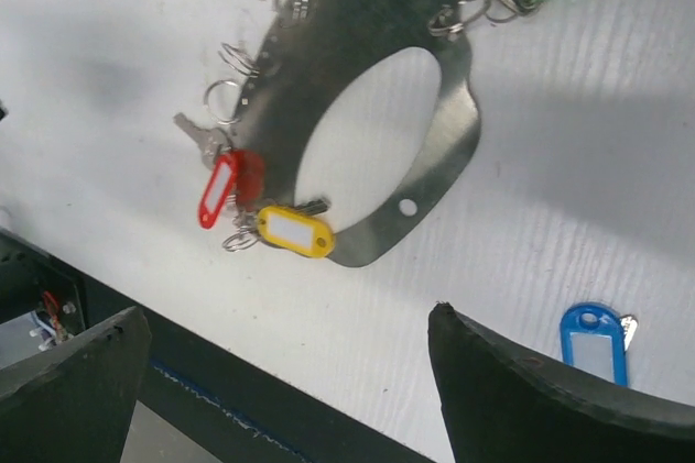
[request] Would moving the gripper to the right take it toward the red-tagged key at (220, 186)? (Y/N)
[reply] N.
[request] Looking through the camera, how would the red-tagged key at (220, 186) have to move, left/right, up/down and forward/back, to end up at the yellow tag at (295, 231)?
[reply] Right by 0.045 metres, down by 0.028 metres, back by 0.018 metres.
